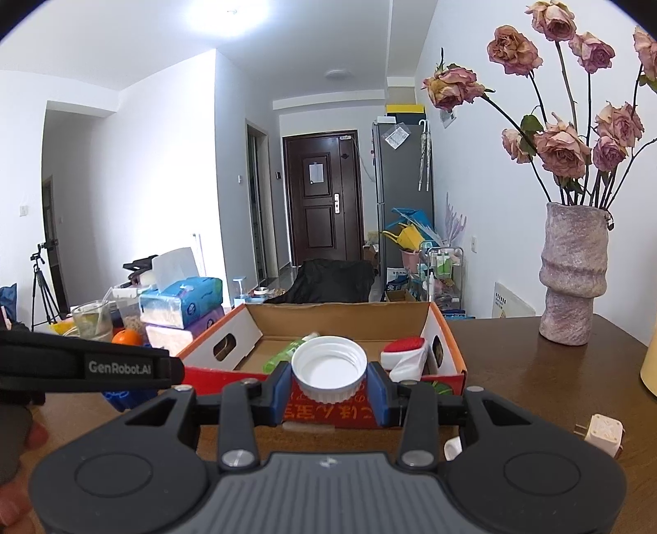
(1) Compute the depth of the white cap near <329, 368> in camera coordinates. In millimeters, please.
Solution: 152mm.
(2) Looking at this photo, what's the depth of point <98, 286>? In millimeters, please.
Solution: 3029mm.
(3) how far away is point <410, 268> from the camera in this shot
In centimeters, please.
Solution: 260.5cm.
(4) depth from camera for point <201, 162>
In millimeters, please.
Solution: 2461mm.
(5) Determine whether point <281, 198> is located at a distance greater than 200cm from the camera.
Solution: Yep.
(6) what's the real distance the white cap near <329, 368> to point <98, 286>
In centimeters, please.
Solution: 409.6cm.
